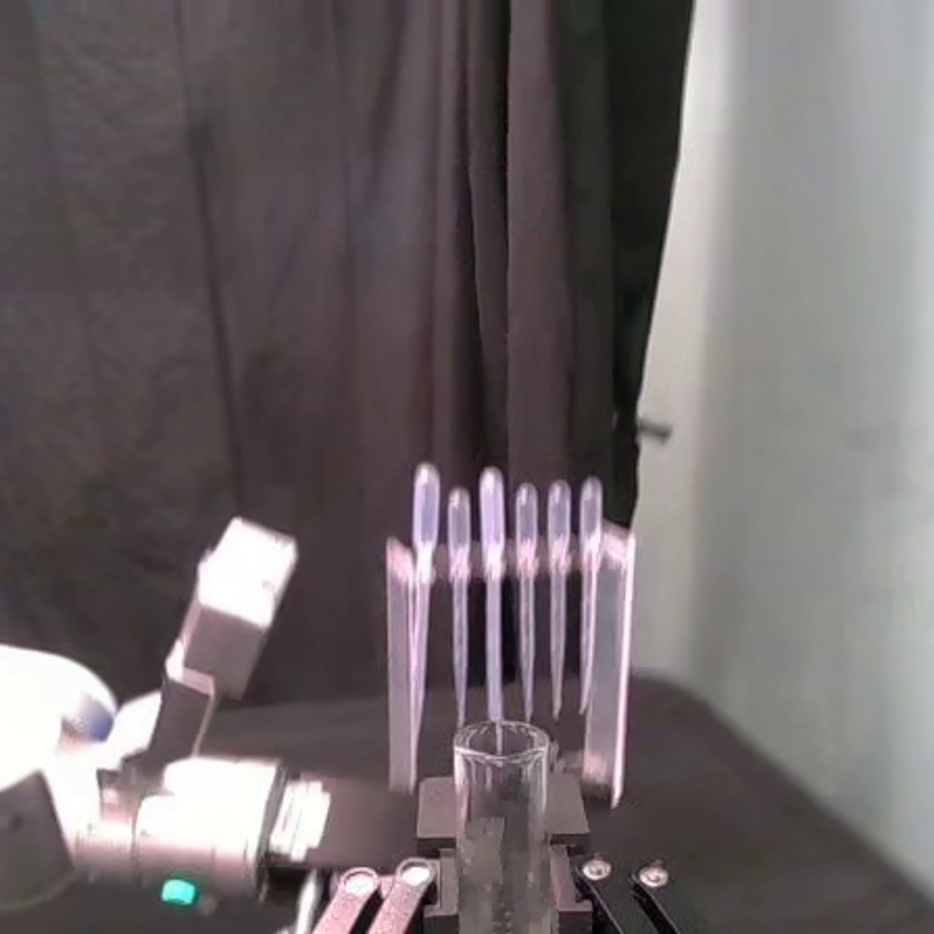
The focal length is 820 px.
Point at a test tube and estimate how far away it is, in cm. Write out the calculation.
Location: (505, 880)
Opposite edges: (458, 844), (550, 843)
Span in pixels = √((550 - 458)² + (844 - 843)²) = 92 px
True span ≈ 1.7 cm
Depth = focal length · true span / span in pixels = 820 · 1.7 / 92 = 15.2 cm
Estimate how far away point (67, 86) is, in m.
1.051
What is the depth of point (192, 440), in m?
1.163
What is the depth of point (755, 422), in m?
1.125
